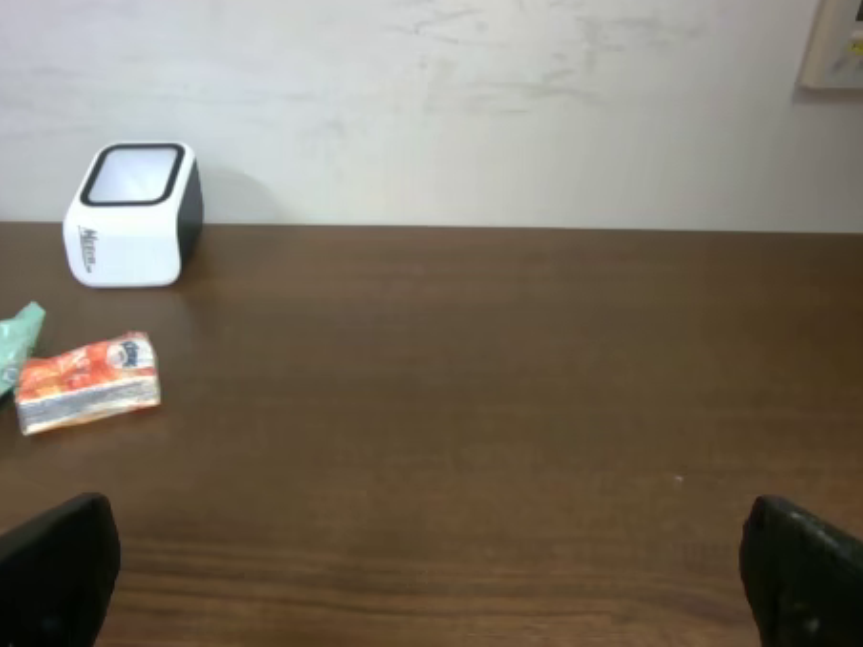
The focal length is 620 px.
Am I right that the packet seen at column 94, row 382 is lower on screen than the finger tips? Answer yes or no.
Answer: no
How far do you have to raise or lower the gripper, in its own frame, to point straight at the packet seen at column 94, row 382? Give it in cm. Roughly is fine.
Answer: down: 12 centimeters
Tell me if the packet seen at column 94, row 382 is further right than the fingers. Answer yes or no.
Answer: no
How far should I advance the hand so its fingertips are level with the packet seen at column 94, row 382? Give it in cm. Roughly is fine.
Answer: 23 centimeters
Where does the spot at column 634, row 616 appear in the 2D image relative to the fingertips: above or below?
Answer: below
